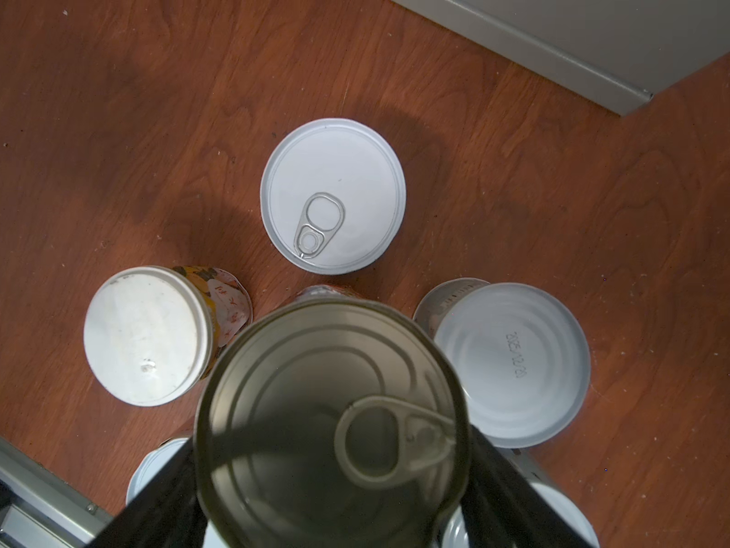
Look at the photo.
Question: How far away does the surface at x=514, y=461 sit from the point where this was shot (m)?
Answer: Approximately 0.178 m.

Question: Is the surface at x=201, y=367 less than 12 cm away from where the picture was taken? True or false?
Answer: false

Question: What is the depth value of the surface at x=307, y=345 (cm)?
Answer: Close to 8.2 cm.

